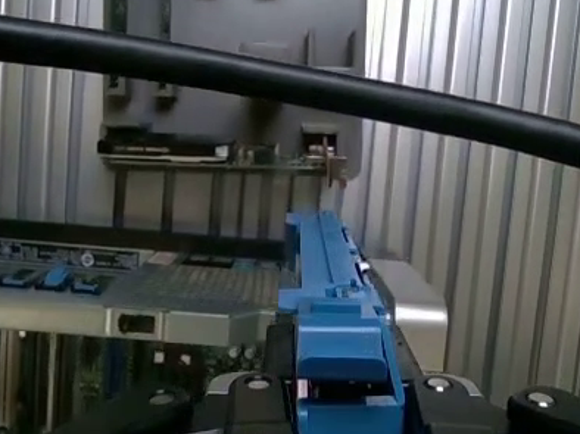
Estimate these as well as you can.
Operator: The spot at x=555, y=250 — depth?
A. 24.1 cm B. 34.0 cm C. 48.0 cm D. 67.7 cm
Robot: C
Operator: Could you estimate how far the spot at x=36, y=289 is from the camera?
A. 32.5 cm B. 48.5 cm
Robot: A
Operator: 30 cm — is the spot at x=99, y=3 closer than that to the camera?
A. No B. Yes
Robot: A
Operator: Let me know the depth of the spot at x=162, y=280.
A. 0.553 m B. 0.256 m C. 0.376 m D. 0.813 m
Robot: C
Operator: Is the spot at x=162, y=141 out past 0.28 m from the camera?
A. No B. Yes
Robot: B
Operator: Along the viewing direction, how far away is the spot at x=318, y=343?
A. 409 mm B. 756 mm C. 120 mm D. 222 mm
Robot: C
